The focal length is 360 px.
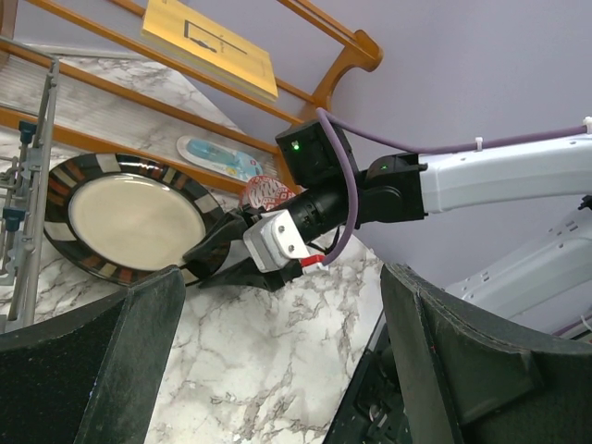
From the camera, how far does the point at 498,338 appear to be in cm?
7.3

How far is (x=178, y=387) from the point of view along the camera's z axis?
14.20 inches

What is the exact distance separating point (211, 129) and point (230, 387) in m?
0.492

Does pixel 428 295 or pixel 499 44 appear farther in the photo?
pixel 499 44

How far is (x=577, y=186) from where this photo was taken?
1.082ft

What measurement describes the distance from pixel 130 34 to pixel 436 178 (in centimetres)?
43.1

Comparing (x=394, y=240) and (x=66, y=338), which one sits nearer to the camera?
(x=66, y=338)

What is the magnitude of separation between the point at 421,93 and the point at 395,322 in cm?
62.9

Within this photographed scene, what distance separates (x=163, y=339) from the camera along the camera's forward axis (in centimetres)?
12.5

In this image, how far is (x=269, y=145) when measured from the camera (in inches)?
30.54

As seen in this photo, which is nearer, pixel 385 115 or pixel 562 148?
pixel 562 148

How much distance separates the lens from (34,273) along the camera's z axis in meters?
0.198

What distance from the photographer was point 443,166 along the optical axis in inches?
13.61

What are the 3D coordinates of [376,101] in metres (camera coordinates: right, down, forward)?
(0.149, -0.245, 0.705)

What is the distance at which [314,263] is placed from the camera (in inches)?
13.57

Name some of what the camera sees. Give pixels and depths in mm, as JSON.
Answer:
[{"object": "black-rimmed plate", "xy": [134, 217], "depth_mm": 449}, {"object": "red patterned bowl", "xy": [268, 192], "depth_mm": 587}]

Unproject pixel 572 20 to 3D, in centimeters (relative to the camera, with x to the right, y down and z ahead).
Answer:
(39.9, -30.1, 52.6)

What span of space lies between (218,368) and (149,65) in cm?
66.2
